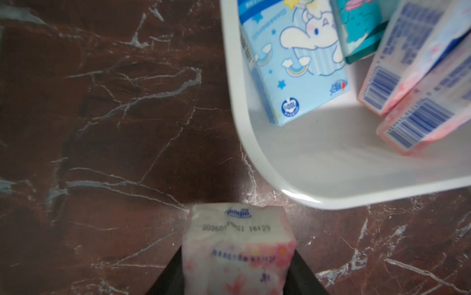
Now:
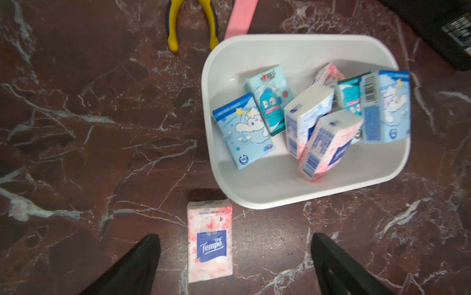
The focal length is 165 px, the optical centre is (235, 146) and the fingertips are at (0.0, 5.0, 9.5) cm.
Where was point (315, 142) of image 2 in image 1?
[455, 74]
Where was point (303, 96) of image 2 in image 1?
out of view
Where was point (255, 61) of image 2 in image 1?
out of view
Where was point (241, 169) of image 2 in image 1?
[283, 124]
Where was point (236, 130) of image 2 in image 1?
[282, 45]
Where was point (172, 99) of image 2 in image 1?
out of view
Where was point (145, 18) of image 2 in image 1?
out of view
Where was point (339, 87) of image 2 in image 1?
out of view
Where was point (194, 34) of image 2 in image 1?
out of view
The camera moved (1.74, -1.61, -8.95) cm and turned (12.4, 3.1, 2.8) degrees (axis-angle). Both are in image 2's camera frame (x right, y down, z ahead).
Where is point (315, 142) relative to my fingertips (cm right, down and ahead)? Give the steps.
Same point in image 1: (455, 74)
Lens distortion: small
Without the rotation = (455, 74) rotated by (-12.4, -3.1, -2.8) degrees = (416, 108)
Shift in x = 416 − 315 = 101 px
Pixels from centre = 416 − 235 = 181 px
Depth = (focal length × move right − pixels from centre × move ahead) ÷ shift = (165 × 1.74 − 181 × (-8.95)) ÷ 101 = (287.1 − (-1619.95)) ÷ 101 = 1907.05 ÷ 101 = 18.9 cm
Right of the camera = (x − centre x) × depth ÷ focal length = (315 − 235) × 18.9 ÷ 165 = 9.2 cm
Down from the camera = (y − centre y) × depth ÷ focal length = (142 − 146) × 18.9 ÷ 165 = -0.5 cm
Offset = (right, down, depth) − fingertips = (9.2, -0.5, 18.9) − (0.0, 5.0, 9.5) = (9.2, -5.5, 9.4) cm
If I closed now, would that point be between the fingertips? no
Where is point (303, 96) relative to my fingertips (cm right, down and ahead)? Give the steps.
Same point in image 1: out of view, so can't triangulate
Depth by eye ≈ 18.5 cm
Right of the camera ≈ 7.7 cm
Down from the camera ≈ -5.2 cm
Offset = (right, down, depth) − fingertips = (7.7, -5.2, 18.5) − (0.0, 5.0, 9.5) = (7.7, -10.2, 9.0) cm
If I closed now, would that point be between the fingertips? no
